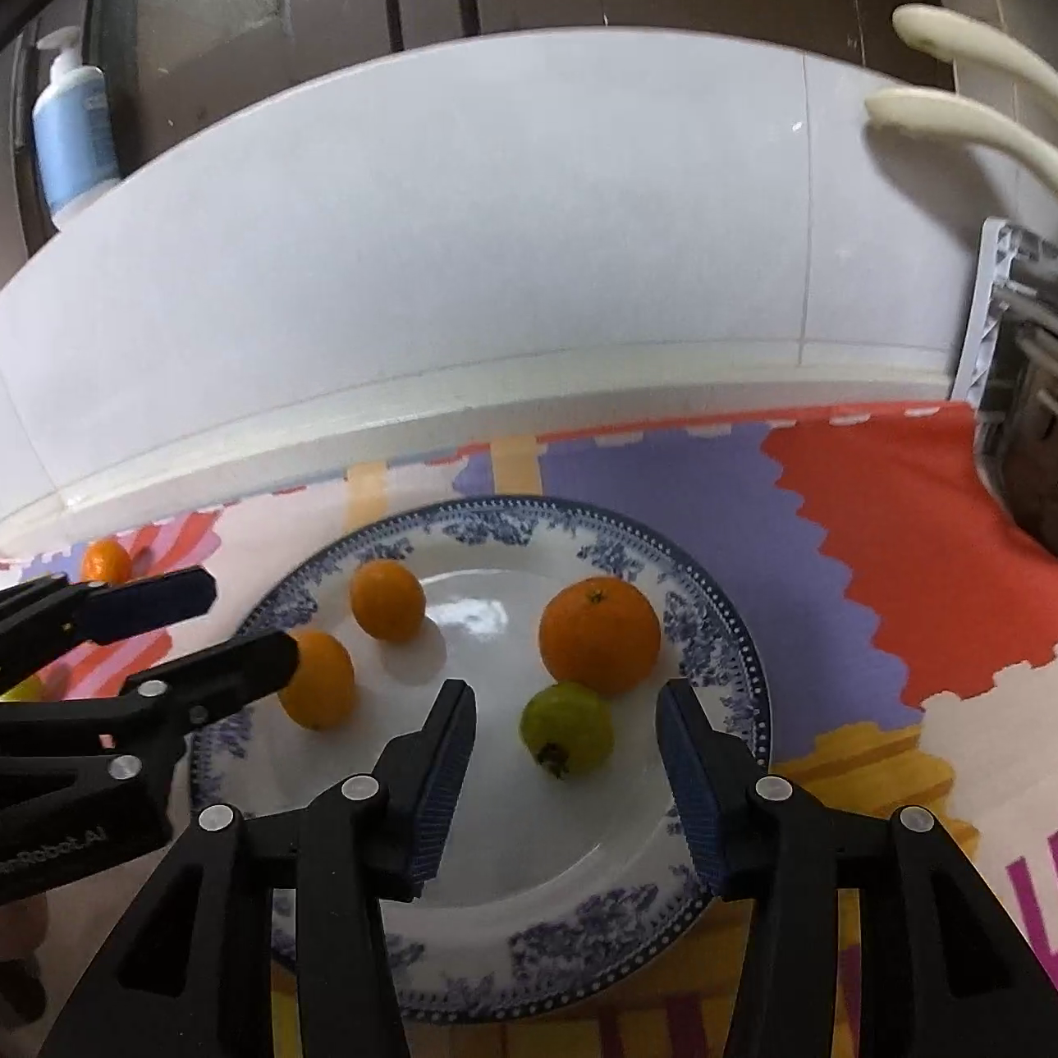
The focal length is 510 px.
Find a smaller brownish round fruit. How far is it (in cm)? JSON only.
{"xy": [387, 600], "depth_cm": 18.5}
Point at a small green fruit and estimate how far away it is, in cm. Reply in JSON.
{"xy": [565, 722], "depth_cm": 13.6}
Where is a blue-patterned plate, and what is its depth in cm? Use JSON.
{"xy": [565, 886], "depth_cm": 12.1}
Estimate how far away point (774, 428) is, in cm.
27.2
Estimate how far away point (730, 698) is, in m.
0.156
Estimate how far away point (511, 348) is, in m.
0.260
